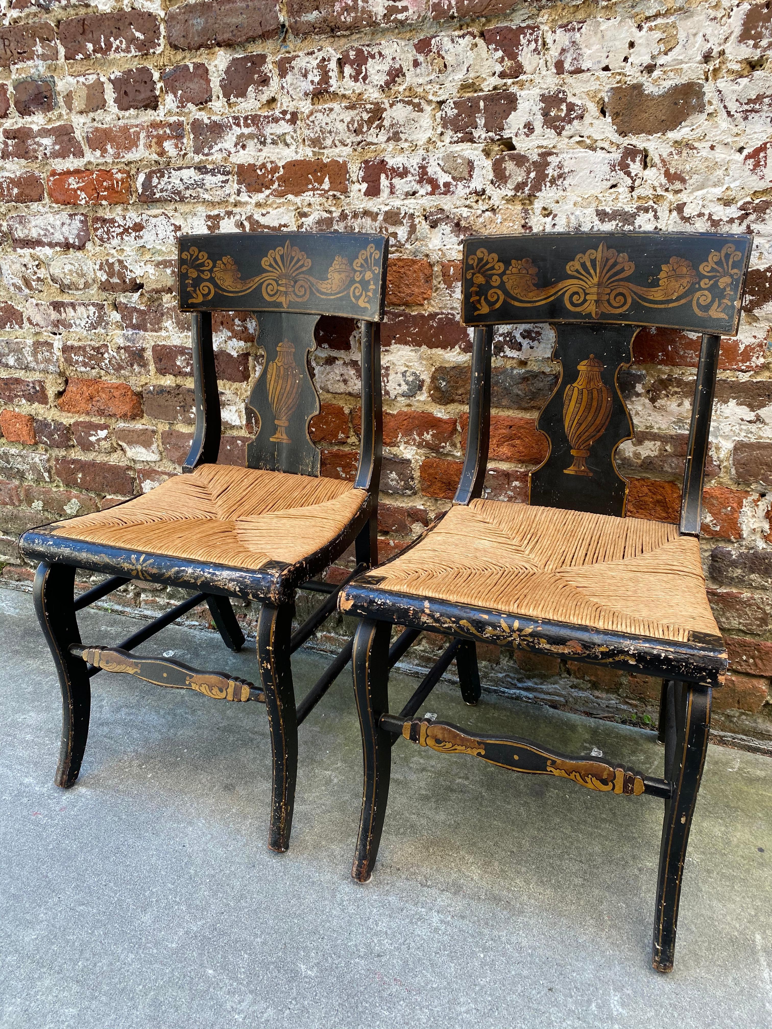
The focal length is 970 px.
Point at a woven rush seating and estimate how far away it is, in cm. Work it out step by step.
Position in the image: (559, 570)
Edges: (368, 573), (704, 586)
Apparent span = sqrt((704 - 368)^2 + (586 - 573)^2) = 336 px
Real span: about 38.0 cm
Depth = focal length * real span / apparent span = 970 * 38.0 / 336 = 109.7 cm
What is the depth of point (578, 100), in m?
1.23
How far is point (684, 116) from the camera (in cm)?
119.4
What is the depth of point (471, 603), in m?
1.01
